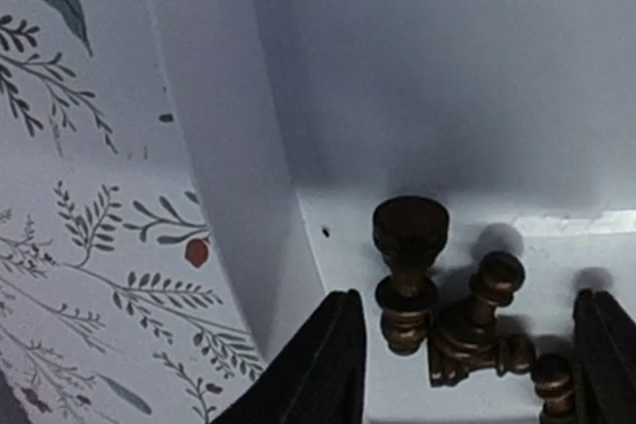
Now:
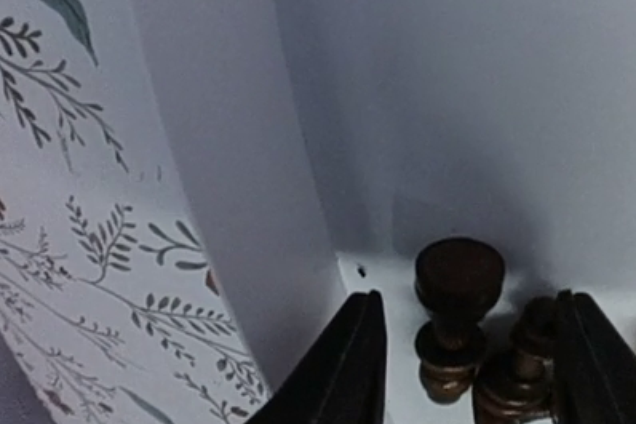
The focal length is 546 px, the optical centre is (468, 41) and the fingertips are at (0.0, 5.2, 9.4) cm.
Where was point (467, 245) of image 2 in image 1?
[417, 201]
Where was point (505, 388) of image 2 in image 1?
[460, 330]
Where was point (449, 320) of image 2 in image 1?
[405, 267]
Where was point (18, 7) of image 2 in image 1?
[17, 5]
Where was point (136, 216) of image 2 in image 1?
[122, 195]
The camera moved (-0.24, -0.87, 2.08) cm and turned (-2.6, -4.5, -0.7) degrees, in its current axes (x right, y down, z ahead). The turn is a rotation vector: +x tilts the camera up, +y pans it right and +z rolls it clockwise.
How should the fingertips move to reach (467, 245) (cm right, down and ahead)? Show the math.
In image 1: (417, 201)
Lens distortion: small
With the camera's turn undone = (417, 201) rotated by (2.6, 4.5, 0.7) degrees = (459, 173)
Parallax in y = 173 − 245 = -72 px
Pixels from centre = 173 − 41 = 132 px
Depth = (focal length × move down − pixels from centre × move ahead) / parallax = (546 × (-0.87) − 132 × 2.08) / (-72) = (-475.02 − 274.56) / (-72) = -749.58 / (-72) = 10.4 cm
Right of the camera ≈ 0.0 cm
Down from the camera ≈ 4.1 cm
From the fingertips = (right, down, depth) − fingertips = (0.0, 4.1, 10.4) − (0.0, 5.2, 9.4) = (0.0, -1.1, 1.0) cm
If I closed now, would that point be between the fingertips? maybe
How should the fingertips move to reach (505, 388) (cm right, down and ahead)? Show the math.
In image 1: (460, 330)
Lens distortion: too large to triangulate
Estimated depth ≈ 9.9 cm
Right of the camera ≈ 0.8 cm
Down from the camera ≈ 7.3 cm
From the fingertips = (right, down, depth) − fingertips = (0.8, 7.3, 9.9) − (0.0, 5.2, 9.4) = (0.8, 2.1, 0.5) cm
If I closed now, would that point be between the fingertips? no
